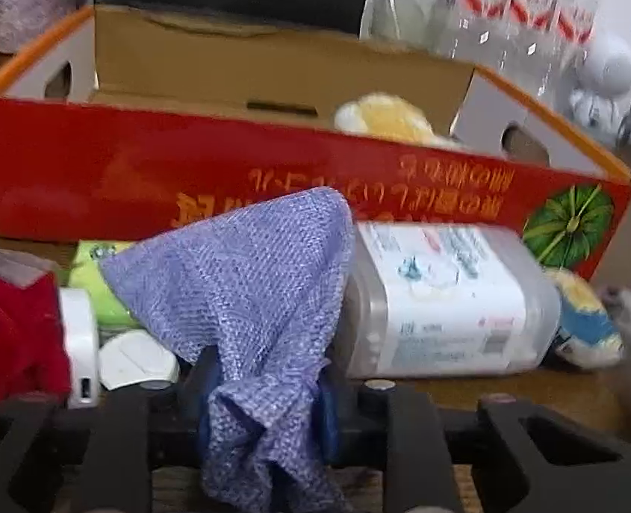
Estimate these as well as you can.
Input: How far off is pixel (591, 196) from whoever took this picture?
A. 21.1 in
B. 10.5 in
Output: B
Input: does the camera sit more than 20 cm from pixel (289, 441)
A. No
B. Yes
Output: A
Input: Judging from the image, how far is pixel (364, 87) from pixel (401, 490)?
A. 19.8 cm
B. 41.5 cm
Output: B
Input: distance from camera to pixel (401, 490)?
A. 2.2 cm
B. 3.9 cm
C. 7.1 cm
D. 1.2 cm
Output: C
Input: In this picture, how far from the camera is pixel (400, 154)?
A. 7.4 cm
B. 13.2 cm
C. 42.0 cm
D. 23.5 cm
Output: D
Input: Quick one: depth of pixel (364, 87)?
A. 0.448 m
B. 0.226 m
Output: A
